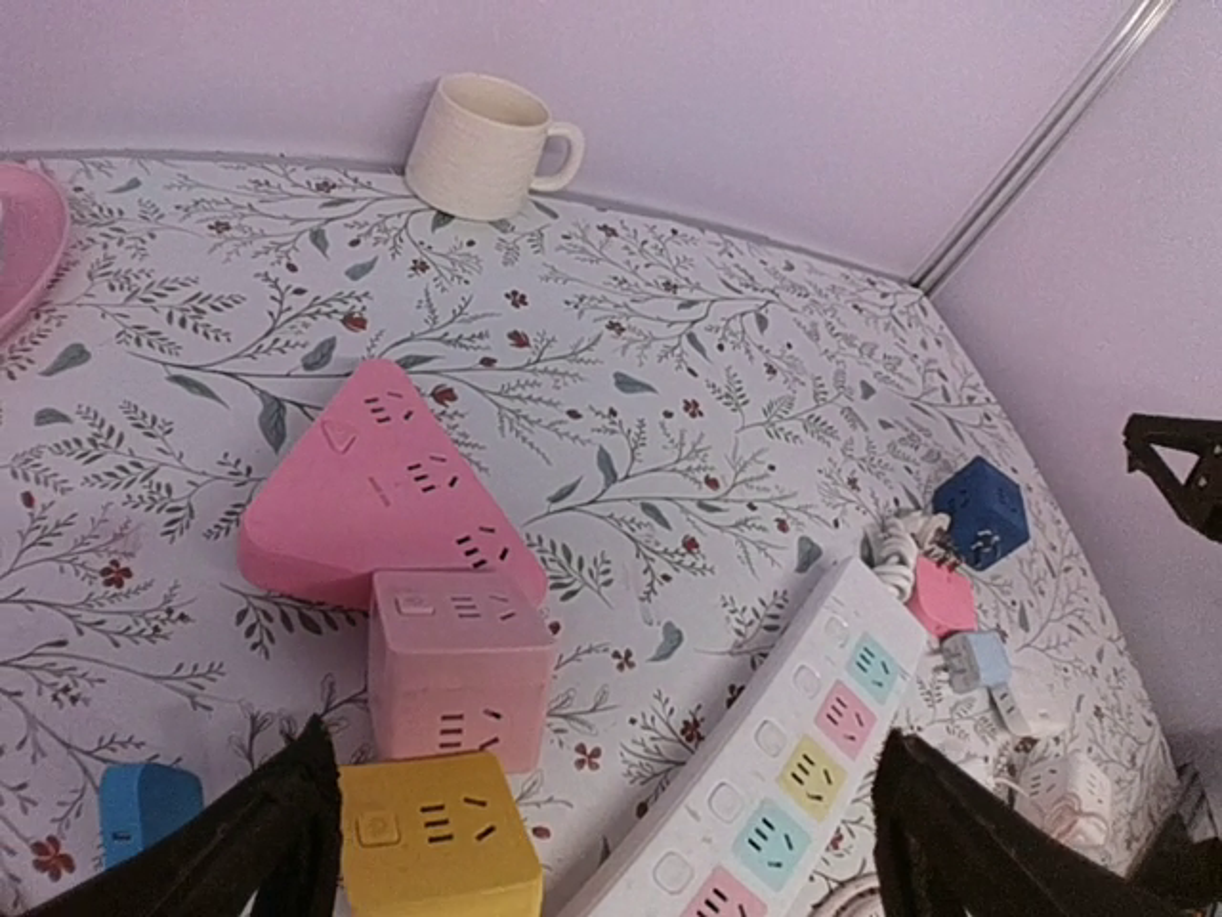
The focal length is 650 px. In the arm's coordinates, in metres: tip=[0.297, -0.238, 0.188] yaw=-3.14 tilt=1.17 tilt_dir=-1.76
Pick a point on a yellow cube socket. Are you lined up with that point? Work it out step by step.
Yellow cube socket: at (434, 835)
Where the gripper would land if lowered straight down: (456, 831)
Offset right in the image ≈ -0.006 m
Offset up in the image ≈ -0.002 m
Image right, in the arm's axes = (cos(yaw), sin(yaw)) = (cos(-3.14), sin(-3.14)) = (-1.000, -0.002)
Image up, in the arm's axes = (-sin(yaw), cos(yaw)) = (0.002, -1.000)
Move = offset right * image right + offset up * image up = -0.006 * (-1.000, -0.002) + (-0.002) * (0.002, -1.000) = (0.006, 0.002) m
Target = tip + move = (0.297, -0.238) + (0.006, 0.002) = (0.303, -0.236) m
Distance to move = sqrt(0.006^2 + 0.002^2) = 0.006 m
Lined up (within 0.02 m)? 0.006 < 0.02, so yes
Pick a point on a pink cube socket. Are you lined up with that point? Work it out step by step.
Pink cube socket: at (461, 644)
Where the gripper would land if lowered straight down: (456, 831)
Offset right in the image ≈ -0.006 m
Offset up in the image ≈ 0.060 m
Image right, in the arm's axes = (cos(yaw), sin(yaw)) = (cos(-3.14), sin(-3.14)) = (-1.000, -0.002)
Image up, in the arm's axes = (-sin(yaw), cos(yaw)) = (0.002, -1.000)
Move = offset right * image right + offset up * image up = -0.006 * (-1.000, -0.002) + 0.060 * (0.002, -1.000) = (0.006, -0.060) m
Target = tip + move = (0.297, -0.238) + (0.006, -0.060) = (0.303, -0.298) m
Distance to move = sqrt(0.006^2 + (-0.060)^2) = 0.060 m
Lined up (within 0.02 m)? 0.060 >= 0.02, so no
